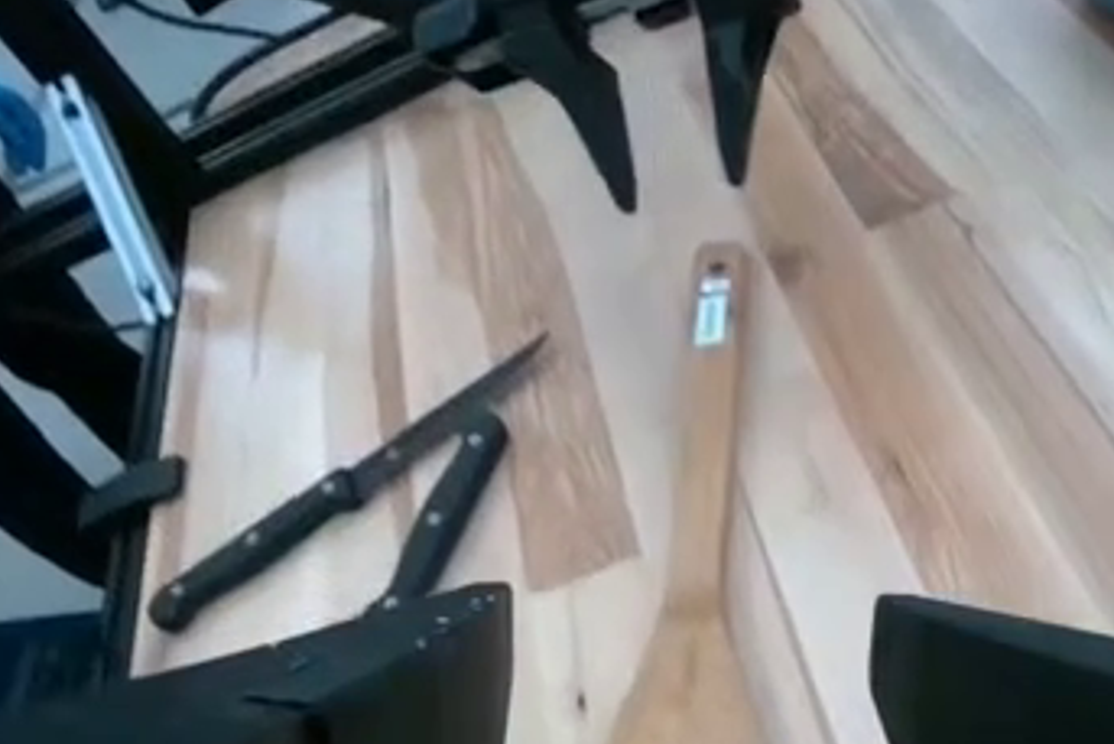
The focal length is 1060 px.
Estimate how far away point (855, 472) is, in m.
0.38
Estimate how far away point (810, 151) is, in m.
0.50
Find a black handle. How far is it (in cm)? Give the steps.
Location: (329, 498)
Edges: (153, 622), (352, 482)
Apparent size = √((352 - 153)² + (622 - 482)²) = 243 px
Physical size ≈ 10.4 cm
Depth = focal length · physical size / apparent size = 1060 · 10.4 / 243 = 45.4 cm
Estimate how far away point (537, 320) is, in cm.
49.6
